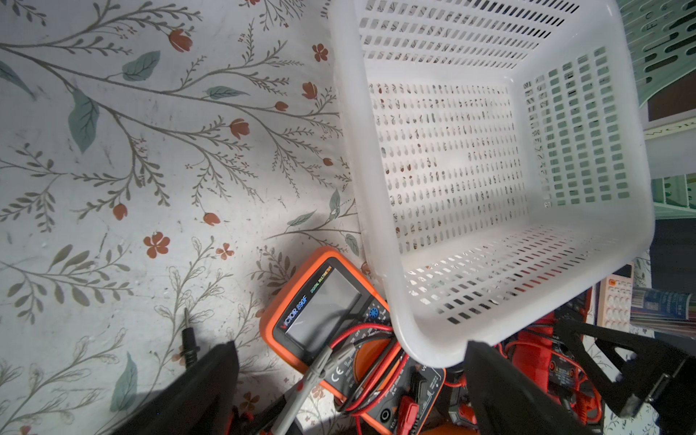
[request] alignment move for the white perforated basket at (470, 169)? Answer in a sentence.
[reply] To face the white perforated basket at (470, 169) head-on, the hand should translate 15.3 cm to the right and 0.1 cm up.
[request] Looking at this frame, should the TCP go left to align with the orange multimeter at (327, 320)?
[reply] Yes.
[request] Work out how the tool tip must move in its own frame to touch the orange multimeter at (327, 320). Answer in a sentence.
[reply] The fingertips will meet the orange multimeter at (327, 320) after a gripper-frame move of 1.5 cm to the left, 6.0 cm down and 6.9 cm forward.
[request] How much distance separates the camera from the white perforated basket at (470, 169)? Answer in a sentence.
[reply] The distance between the lens and the white perforated basket at (470, 169) is 30.3 cm.
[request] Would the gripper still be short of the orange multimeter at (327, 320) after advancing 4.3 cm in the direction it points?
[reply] Yes.
